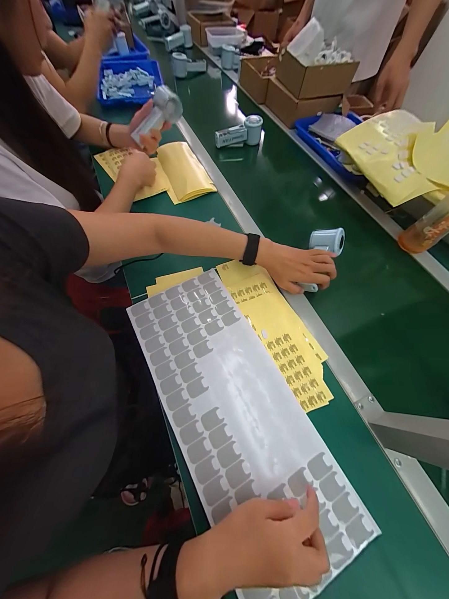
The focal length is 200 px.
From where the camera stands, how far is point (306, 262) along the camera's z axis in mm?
382

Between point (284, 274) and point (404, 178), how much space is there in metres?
0.367

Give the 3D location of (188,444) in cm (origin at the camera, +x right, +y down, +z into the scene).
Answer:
(-5.6, 22.3, 30.1)

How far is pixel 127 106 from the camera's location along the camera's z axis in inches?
27.40

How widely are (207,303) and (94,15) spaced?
3.074ft

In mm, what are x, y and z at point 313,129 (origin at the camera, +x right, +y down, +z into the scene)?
(290, -553, 635)

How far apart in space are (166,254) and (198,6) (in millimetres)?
1550

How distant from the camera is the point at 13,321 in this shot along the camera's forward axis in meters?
0.196

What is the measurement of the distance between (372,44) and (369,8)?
241 millimetres

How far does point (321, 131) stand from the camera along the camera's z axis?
63.4 centimetres

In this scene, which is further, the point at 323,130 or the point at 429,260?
the point at 323,130

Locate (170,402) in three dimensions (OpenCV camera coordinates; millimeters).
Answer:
(-88, 168, 320)

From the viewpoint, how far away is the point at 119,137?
0.542m

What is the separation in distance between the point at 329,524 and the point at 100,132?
979 mm

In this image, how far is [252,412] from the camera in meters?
0.316

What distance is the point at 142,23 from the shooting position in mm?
1014

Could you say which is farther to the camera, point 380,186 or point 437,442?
point 380,186

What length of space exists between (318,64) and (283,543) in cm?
103.8

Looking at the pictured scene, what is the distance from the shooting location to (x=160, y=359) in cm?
35.2

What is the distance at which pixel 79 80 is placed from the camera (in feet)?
2.100

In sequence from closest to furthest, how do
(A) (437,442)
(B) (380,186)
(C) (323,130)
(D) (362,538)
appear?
(A) (437,442)
(D) (362,538)
(B) (380,186)
(C) (323,130)

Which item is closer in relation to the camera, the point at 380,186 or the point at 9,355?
the point at 9,355

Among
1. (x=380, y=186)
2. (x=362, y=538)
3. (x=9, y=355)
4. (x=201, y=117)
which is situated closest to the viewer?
(x=9, y=355)
